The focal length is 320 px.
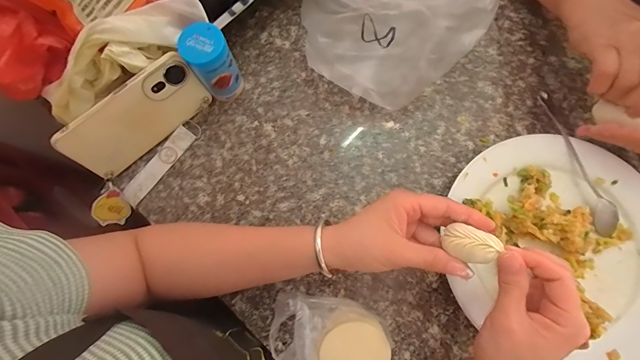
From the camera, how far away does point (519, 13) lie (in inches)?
17.04

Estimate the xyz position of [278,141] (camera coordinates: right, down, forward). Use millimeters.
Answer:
(-52, -49, 400)

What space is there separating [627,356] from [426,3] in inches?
15.60

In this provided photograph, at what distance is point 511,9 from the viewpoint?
1.419 ft

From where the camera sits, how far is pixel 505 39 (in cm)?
42.1

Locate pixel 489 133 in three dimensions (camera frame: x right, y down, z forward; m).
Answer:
(0.212, -0.058, 0.394)

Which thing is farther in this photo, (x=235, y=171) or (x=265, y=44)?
(x=265, y=44)

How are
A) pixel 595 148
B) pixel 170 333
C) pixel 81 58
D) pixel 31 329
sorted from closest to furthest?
pixel 31 329 → pixel 170 333 → pixel 81 58 → pixel 595 148

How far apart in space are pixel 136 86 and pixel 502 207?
1.414 ft

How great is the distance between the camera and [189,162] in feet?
1.306

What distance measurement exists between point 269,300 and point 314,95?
10.16 inches

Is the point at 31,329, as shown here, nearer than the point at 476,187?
Yes

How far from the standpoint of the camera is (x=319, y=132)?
40.2 centimetres

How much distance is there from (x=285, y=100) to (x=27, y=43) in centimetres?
26.9

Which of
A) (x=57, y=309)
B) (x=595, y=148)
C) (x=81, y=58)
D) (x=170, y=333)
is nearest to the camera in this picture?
(x=57, y=309)

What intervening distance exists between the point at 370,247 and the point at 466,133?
0.731ft

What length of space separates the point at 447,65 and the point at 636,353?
359mm

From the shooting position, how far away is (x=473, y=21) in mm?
360

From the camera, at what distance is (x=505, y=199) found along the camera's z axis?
0.364m

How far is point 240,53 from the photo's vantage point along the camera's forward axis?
431 millimetres

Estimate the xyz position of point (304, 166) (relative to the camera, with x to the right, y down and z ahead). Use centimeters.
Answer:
(-1.9, -1.7, 39.2)

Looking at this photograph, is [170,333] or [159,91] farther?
[159,91]

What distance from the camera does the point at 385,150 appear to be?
393 millimetres
